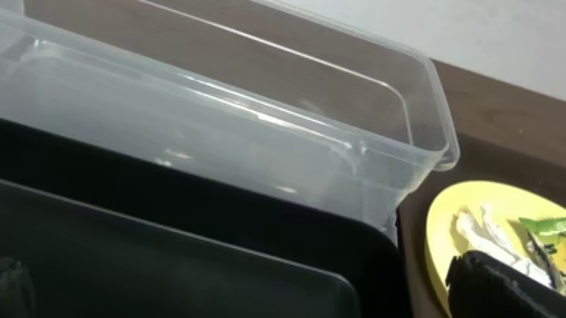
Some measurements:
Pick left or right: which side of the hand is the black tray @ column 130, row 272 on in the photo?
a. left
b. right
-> a. left
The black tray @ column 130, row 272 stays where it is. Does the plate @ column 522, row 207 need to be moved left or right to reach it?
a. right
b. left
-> b. left
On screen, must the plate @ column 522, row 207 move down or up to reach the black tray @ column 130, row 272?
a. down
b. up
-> a. down
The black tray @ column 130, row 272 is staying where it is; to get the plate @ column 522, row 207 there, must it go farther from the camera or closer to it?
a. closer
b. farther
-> a. closer
